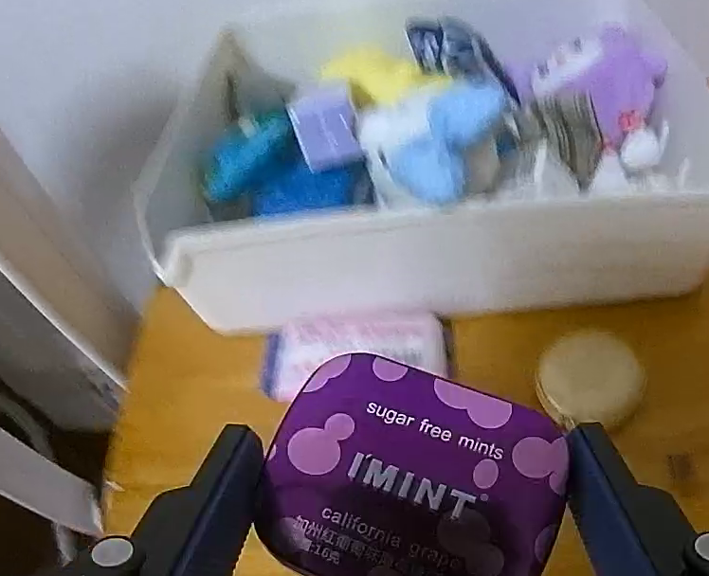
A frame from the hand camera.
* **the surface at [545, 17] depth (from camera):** 39 cm
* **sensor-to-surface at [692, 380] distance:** 28 cm
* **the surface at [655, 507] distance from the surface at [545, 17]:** 41 cm
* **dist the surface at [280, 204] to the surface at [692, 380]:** 26 cm
